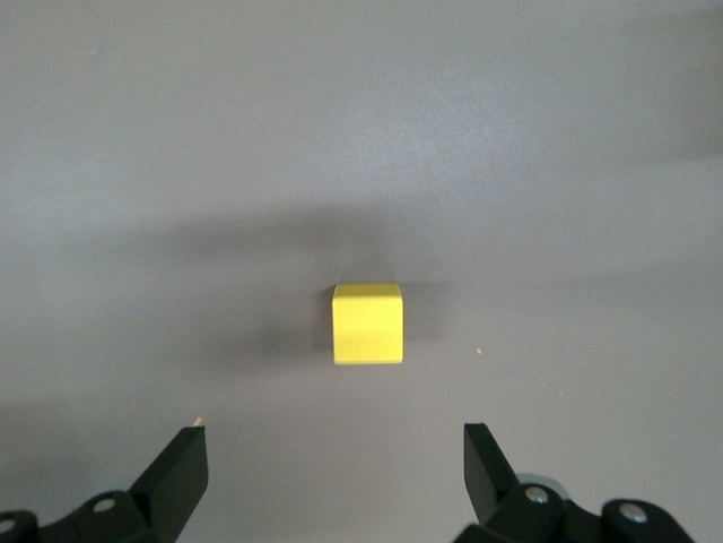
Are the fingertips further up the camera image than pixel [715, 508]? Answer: yes
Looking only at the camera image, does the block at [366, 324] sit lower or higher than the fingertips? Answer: higher
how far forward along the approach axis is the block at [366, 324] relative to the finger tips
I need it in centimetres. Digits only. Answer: 14.8
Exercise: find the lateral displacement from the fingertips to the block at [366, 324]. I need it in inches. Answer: right 0.5
